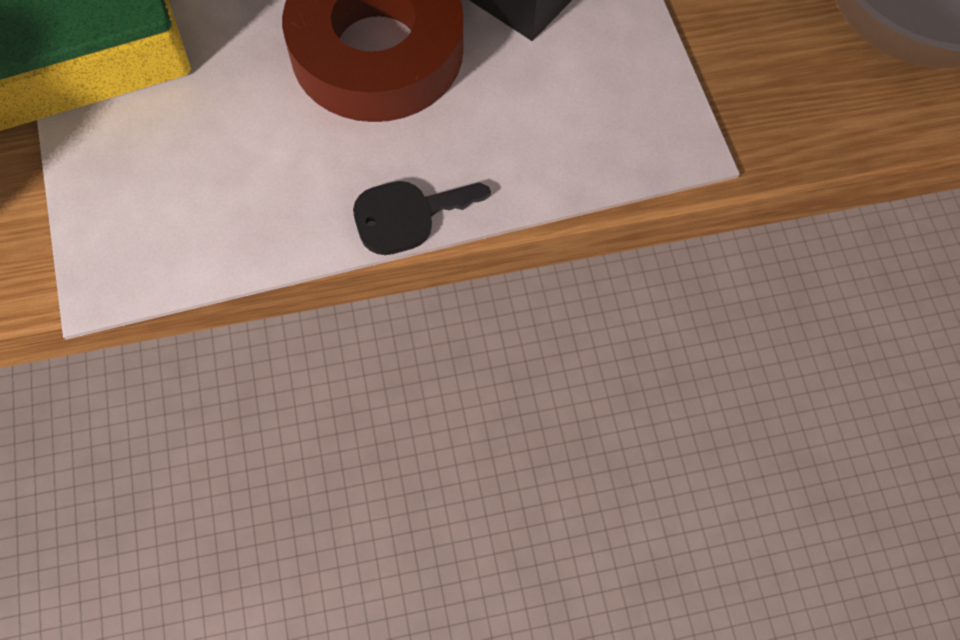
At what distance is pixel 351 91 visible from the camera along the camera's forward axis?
34.2cm

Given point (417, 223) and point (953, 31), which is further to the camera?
point (953, 31)

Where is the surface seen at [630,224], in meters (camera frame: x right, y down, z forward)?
(0.056, -0.036, 0.350)

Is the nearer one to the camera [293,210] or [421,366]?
[293,210]

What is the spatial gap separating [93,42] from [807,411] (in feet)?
3.170

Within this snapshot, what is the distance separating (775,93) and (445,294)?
813mm

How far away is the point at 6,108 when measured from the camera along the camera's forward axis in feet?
1.128

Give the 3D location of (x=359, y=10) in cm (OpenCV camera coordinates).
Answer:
(-4.8, -12.3, 37.2)

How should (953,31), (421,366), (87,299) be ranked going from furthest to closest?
(421,366) → (953,31) → (87,299)

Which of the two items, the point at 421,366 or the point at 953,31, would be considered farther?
the point at 421,366

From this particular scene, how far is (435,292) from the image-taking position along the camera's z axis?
1165 mm

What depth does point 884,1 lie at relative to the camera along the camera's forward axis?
1.257ft

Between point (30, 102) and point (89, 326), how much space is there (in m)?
0.090

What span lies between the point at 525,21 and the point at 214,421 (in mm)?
836

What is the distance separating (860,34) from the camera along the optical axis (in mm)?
361

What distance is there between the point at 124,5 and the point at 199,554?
0.818 metres

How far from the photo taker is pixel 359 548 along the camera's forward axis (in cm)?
104.7

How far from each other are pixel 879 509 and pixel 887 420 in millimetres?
109

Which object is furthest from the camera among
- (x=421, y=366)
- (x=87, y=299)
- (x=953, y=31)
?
(x=421, y=366)

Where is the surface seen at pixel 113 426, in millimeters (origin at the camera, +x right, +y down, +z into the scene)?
(-428, 124, 1095)

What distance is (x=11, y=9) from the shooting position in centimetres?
33.6

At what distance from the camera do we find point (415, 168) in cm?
35.2

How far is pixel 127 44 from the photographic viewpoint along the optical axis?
34.0 centimetres
